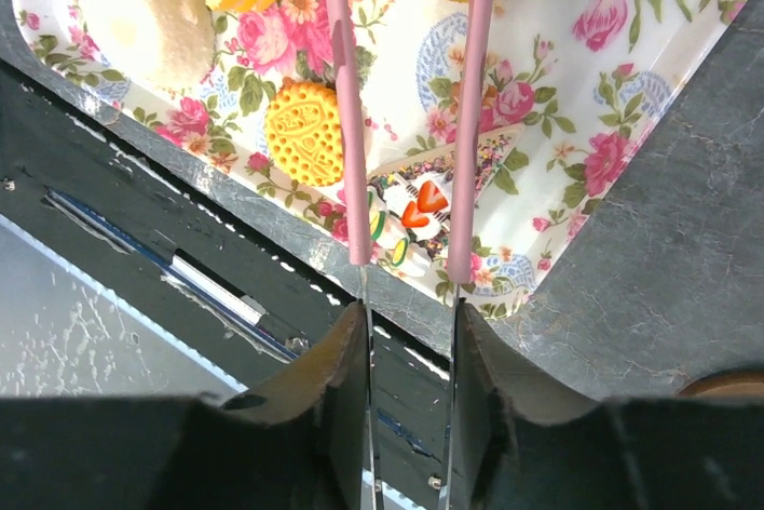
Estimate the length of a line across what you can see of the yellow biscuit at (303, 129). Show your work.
Real span ≈ 4.6 cm
Edge pixels: (299, 83), (308, 185)
Span in pixels = √((308 - 299)² + (185 - 83)²) = 102 px
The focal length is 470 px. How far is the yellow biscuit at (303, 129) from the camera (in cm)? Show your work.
Depth = focal length × real span / span in pixels = 470 × 4.6 / 102 = 21.2 cm
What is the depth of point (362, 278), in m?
0.252
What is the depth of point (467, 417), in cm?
9.5
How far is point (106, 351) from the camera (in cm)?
37.2
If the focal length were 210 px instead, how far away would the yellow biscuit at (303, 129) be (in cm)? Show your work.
Depth = focal length × real span / span in pixels = 210 × 4.6 / 102 = 9.5 cm
